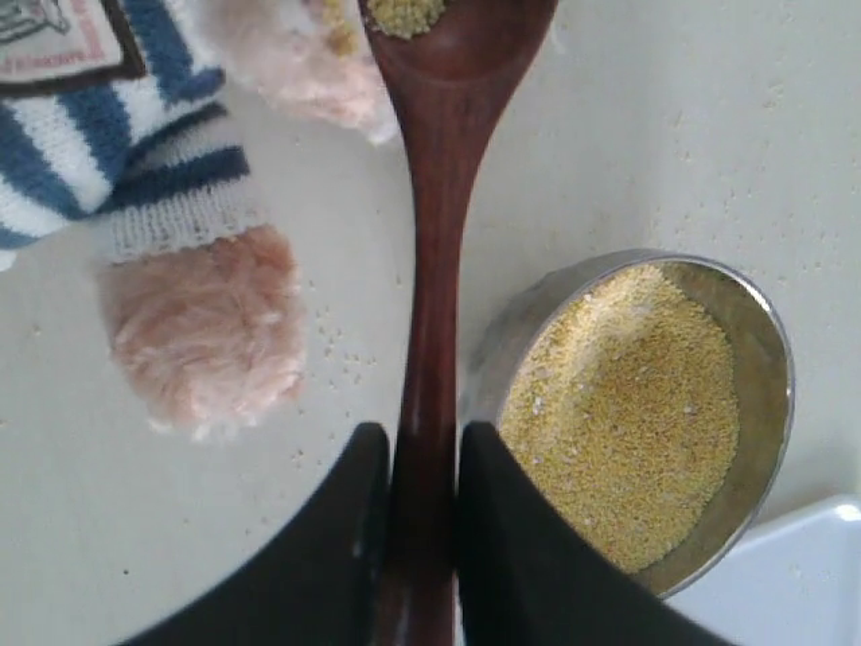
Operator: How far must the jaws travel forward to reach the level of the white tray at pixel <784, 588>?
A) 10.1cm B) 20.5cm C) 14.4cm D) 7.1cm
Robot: B
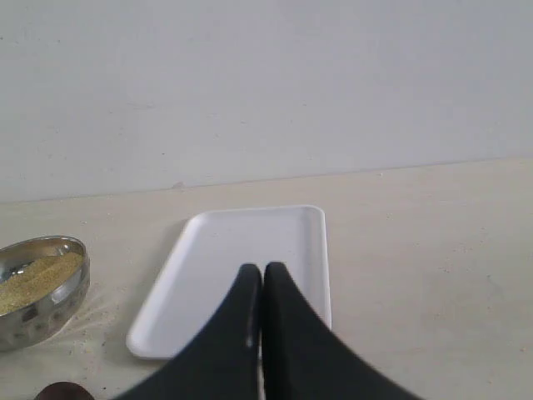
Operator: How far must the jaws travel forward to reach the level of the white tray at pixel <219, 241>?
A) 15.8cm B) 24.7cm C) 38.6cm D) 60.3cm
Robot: C
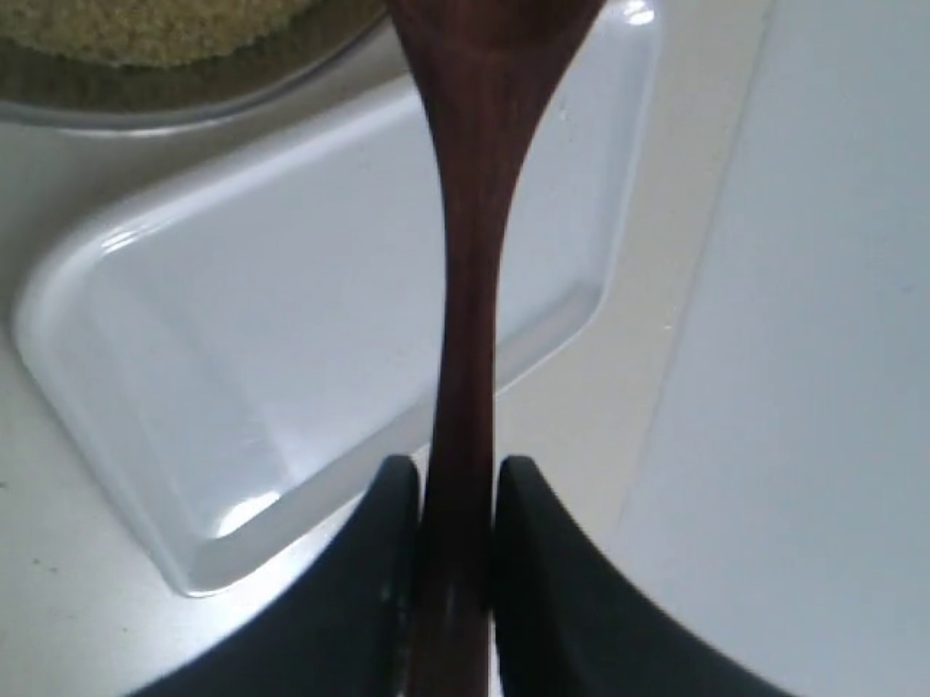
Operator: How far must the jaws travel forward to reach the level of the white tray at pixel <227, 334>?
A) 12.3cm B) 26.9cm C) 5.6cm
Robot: A
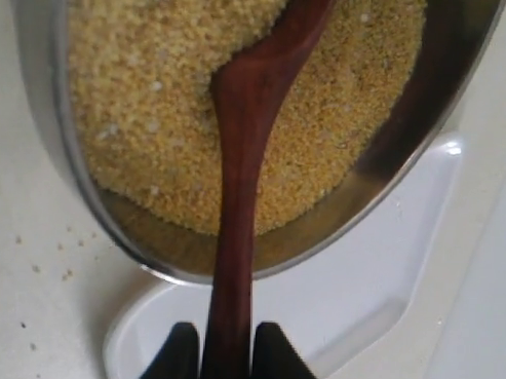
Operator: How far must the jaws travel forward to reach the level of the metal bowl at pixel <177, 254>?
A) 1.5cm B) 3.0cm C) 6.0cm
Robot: A
